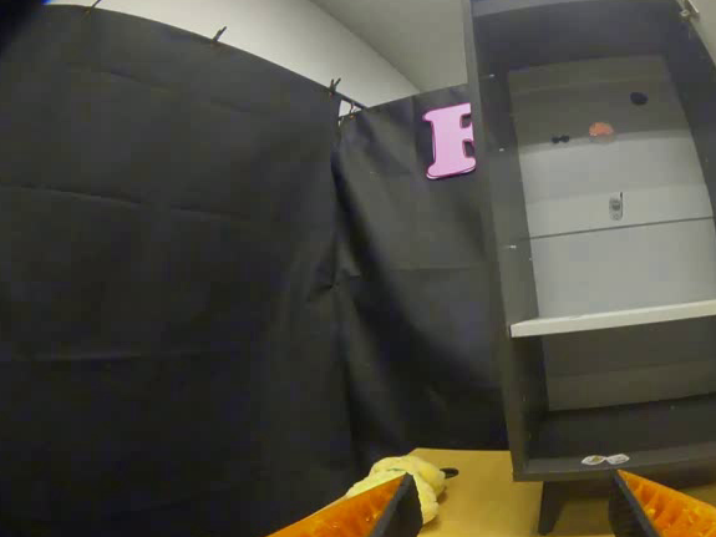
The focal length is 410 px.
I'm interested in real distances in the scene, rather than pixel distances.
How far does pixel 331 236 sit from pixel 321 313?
0.883ft

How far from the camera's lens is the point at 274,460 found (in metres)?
0.924

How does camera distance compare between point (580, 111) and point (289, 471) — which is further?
point (289, 471)

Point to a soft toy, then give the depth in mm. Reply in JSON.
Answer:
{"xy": [430, 498], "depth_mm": 457}

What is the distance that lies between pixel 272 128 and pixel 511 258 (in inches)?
40.59

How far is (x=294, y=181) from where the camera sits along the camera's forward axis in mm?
1268

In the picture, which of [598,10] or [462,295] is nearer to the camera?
[598,10]

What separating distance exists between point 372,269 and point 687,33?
0.988 meters

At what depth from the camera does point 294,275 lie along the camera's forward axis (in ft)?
3.816

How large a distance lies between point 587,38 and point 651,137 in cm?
25.9

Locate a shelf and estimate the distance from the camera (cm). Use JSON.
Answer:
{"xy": [648, 315], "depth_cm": 34.5}

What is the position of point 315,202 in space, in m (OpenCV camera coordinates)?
(-0.144, -0.234, 1.283)

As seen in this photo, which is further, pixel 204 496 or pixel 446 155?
pixel 446 155

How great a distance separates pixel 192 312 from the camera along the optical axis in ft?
3.040

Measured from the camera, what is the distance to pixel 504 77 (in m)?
0.707

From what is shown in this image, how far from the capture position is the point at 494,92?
1.855 feet

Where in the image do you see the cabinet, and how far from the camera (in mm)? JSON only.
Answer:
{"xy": [633, 254], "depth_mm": 574}

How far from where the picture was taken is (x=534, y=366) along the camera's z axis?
516mm

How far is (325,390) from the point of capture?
108.4cm

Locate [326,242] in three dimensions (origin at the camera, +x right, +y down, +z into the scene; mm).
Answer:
(-97, -89, 1233)
